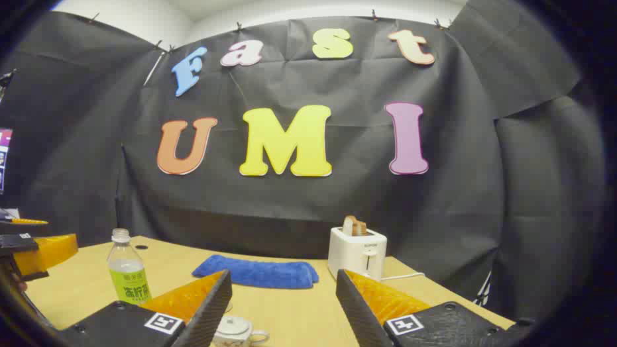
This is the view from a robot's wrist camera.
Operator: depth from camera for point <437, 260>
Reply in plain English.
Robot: The estimated depth of point <437, 260> from the camera is 0.64m.
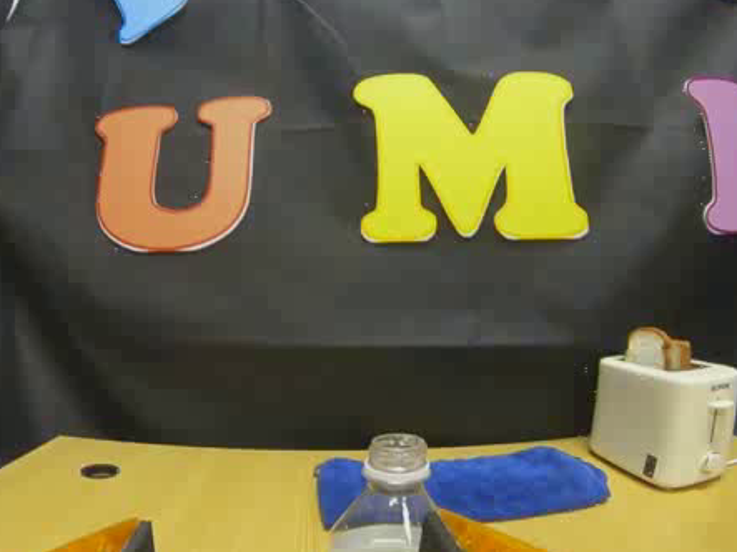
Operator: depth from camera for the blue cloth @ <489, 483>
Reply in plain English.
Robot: The estimated depth of the blue cloth @ <489, 483> from the camera is 0.53m.
